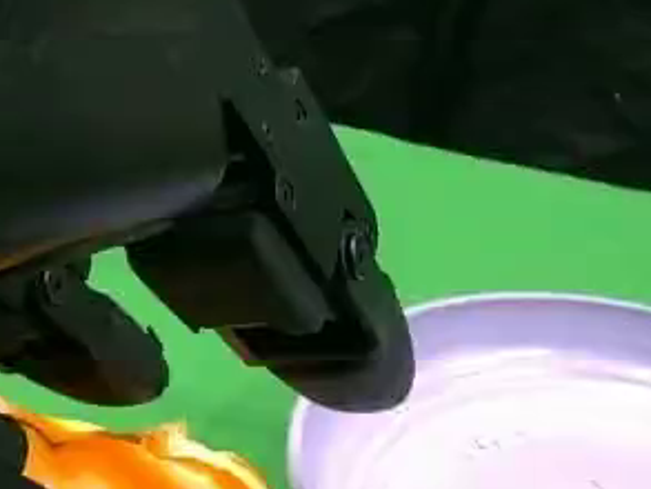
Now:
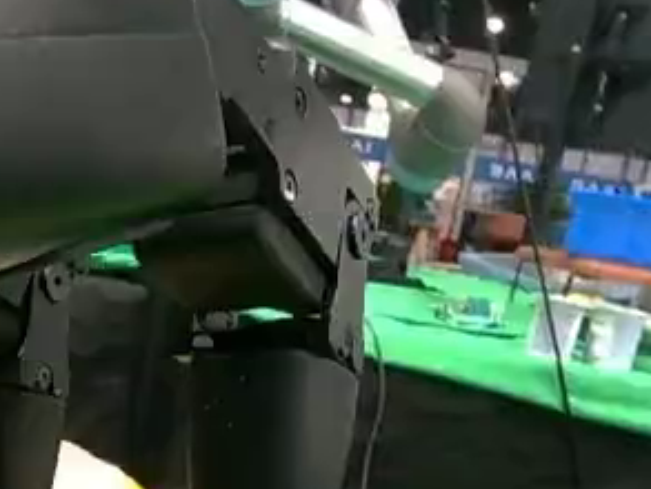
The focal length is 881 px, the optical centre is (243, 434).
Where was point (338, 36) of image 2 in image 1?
out of view
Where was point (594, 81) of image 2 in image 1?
out of view
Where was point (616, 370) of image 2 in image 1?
out of view
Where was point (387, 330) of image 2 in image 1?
out of view
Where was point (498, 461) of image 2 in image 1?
out of view
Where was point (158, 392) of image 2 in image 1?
[452, 50]
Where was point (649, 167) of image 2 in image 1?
out of view
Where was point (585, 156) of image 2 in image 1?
out of view
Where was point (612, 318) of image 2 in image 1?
out of view
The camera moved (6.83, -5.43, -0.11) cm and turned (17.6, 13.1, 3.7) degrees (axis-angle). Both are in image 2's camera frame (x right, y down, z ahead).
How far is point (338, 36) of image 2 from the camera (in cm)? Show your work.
Match in image 1: out of view, so can't triangulate
Depth: about 141.1 cm
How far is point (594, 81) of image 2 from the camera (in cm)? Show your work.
Match in image 1: out of view, so can't triangulate
Depth: about 221.3 cm
